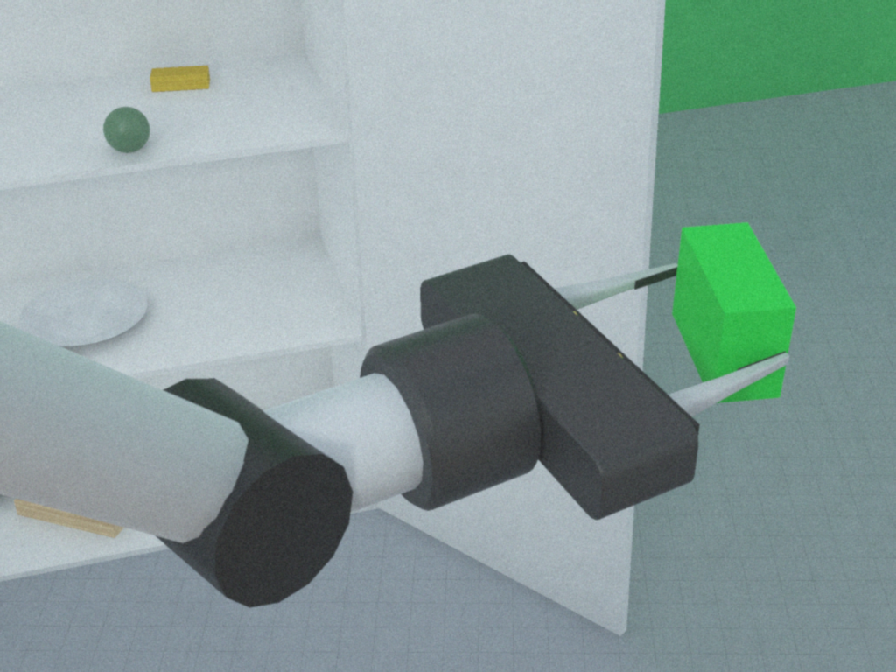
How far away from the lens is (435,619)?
6.191ft

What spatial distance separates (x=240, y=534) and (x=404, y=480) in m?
0.076

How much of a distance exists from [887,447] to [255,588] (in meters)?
1.832

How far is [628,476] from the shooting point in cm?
52.9

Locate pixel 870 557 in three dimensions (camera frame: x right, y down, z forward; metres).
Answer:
(0.596, 0.313, 1.968)

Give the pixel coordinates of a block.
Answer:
(731, 306)

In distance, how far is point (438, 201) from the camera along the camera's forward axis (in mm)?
1705

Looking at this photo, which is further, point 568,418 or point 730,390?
point 730,390

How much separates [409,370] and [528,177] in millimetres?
1079

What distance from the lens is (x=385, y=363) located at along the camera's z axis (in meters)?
0.547

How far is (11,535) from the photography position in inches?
80.28

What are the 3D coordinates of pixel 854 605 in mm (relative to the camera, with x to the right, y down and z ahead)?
(551, 365, 1890)

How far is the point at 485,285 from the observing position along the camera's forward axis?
2.018 ft

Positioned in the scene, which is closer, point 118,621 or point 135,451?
point 135,451

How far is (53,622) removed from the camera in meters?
1.900

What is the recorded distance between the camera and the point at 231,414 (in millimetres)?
522

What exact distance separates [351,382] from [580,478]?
98 millimetres

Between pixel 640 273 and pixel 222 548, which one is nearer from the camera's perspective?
pixel 222 548
